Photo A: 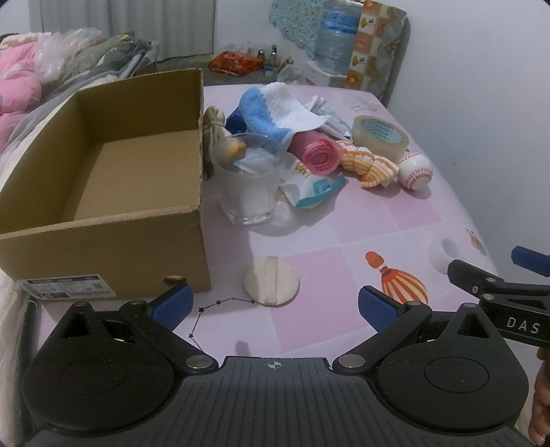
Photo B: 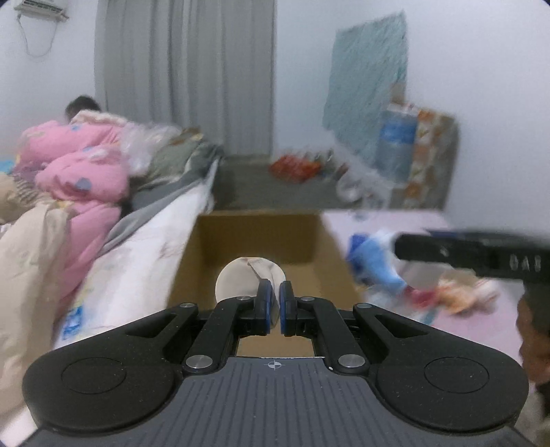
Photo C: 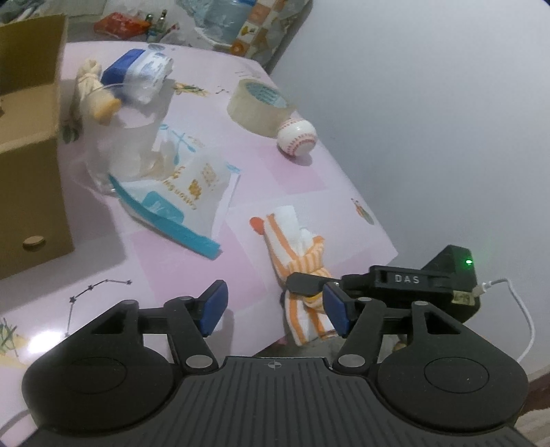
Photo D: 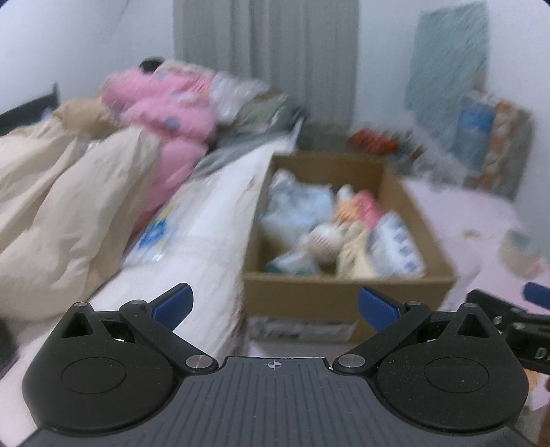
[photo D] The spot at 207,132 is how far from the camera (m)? 0.643 m
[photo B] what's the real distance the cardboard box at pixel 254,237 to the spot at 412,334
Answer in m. 0.386 m
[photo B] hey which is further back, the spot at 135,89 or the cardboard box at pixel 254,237 the spot at 135,89
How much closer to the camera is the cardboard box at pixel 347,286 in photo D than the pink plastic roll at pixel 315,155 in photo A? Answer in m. 0.097 m
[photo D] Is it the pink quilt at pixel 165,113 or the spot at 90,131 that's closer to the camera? the spot at 90,131
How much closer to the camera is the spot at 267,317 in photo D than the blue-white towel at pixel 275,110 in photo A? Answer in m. 0.065 m
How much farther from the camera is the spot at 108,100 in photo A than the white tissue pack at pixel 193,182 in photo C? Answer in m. 0.093 m
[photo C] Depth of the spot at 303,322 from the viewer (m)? 0.193 m
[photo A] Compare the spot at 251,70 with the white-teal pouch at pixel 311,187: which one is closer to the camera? the white-teal pouch at pixel 311,187
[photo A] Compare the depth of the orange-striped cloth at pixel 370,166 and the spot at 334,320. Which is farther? the orange-striped cloth at pixel 370,166
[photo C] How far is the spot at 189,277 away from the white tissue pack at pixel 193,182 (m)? 0.081 m
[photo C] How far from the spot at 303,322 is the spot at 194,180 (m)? 0.150 m
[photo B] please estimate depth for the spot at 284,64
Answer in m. 2.277 m
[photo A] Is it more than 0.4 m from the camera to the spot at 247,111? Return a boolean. false
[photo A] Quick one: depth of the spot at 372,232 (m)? 0.297 m
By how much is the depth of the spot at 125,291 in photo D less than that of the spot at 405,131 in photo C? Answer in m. 0.464 m
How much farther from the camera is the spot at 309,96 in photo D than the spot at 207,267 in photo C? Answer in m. 2.418 m
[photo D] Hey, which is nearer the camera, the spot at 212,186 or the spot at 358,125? the spot at 212,186
